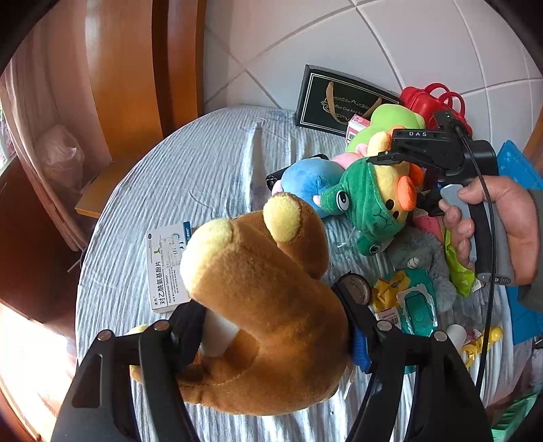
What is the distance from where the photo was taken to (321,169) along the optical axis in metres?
0.276

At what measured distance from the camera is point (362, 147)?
0.326 m

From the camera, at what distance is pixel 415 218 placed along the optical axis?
0.286 metres

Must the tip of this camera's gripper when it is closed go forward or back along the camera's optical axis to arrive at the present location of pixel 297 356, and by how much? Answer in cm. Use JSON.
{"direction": "back", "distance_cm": 5.7}

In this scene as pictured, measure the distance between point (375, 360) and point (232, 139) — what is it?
0.496 meters

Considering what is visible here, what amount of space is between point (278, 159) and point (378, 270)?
11.61 inches

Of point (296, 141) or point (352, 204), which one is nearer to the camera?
point (352, 204)

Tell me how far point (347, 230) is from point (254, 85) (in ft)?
1.828

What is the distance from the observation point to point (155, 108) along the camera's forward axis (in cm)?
49.5

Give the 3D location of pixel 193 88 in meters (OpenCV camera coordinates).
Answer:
(-0.231, -0.422, 0.490)

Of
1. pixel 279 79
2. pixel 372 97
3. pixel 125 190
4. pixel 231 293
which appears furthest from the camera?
pixel 279 79

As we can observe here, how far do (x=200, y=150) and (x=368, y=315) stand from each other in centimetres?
44.7

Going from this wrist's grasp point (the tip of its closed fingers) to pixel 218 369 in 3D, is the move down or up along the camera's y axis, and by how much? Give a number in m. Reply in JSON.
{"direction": "down", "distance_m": 0.028}

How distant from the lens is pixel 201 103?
565mm

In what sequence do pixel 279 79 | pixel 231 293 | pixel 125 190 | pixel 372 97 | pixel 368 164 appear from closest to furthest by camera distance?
pixel 231 293 → pixel 368 164 → pixel 125 190 → pixel 372 97 → pixel 279 79

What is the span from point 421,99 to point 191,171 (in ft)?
1.996

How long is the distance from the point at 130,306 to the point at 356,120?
0.592m

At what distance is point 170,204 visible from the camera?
32.1 cm

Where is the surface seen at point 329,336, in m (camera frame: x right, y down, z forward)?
(0.025, 0.045, 0.079)

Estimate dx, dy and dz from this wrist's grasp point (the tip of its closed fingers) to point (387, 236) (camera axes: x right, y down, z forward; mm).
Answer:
(152, -27, 113)

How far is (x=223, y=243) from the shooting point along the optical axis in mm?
72

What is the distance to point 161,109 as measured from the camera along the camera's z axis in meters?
0.513

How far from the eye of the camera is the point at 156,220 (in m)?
0.299

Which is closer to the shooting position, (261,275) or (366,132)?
(261,275)

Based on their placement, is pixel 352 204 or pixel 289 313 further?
pixel 352 204

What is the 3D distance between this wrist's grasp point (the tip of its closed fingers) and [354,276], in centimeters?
18.3

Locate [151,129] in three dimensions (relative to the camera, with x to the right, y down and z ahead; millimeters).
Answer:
(-394, -335, 553)
